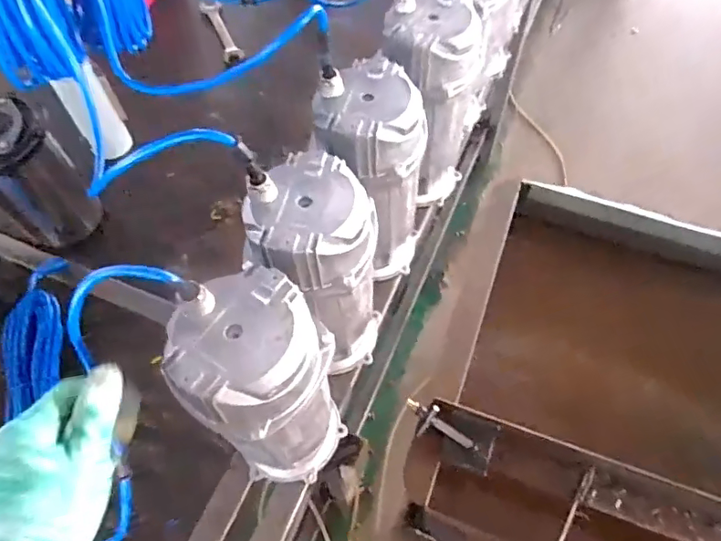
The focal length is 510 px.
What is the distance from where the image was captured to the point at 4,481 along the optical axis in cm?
30.7

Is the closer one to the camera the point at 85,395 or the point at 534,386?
the point at 85,395

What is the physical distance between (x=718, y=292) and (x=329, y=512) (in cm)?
94.7

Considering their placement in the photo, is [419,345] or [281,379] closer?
[281,379]

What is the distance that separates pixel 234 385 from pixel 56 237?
61.8 cm

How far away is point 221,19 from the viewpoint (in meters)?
1.125

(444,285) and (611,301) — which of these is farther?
(444,285)

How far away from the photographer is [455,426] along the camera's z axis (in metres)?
0.646

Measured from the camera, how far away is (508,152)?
2106 millimetres

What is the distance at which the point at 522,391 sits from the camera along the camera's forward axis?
3.561 ft

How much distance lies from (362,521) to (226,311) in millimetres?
1105

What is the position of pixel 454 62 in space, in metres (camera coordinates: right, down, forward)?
(0.114, -0.250, 0.618)

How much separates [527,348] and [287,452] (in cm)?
70.5

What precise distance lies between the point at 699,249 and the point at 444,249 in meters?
0.938

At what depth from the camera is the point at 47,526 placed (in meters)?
0.304

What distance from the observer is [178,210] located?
2.828ft

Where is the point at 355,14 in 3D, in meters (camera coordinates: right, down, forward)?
(-0.010, -0.538, 1.078)

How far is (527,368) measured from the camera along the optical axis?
3.524 feet

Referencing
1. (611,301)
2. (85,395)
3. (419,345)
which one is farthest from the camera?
(419,345)

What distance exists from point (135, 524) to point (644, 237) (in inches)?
35.22

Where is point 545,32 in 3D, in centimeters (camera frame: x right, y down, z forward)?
(85.4, -109.8, 236.4)

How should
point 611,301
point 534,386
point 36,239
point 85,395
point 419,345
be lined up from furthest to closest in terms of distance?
point 419,345, point 534,386, point 611,301, point 36,239, point 85,395

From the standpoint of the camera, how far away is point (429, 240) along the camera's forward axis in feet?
5.137
